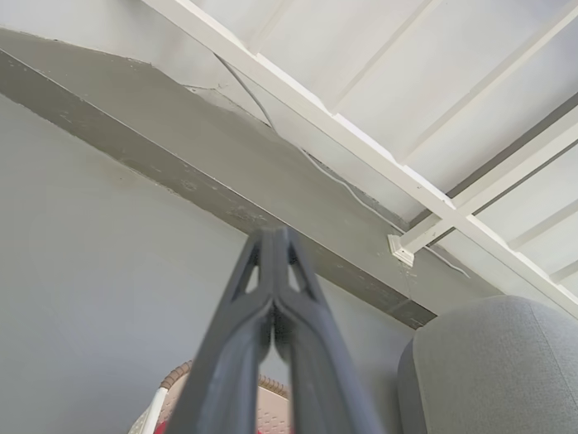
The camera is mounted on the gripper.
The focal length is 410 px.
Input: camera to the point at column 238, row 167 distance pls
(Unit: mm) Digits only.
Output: 805
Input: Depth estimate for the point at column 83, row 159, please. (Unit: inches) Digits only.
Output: 25.6
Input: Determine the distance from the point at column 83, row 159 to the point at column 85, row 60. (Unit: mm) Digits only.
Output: 197
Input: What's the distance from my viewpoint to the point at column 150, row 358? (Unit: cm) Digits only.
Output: 52.3
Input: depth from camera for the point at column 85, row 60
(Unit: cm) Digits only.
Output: 70.3
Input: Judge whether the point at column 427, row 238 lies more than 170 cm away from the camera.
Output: nope
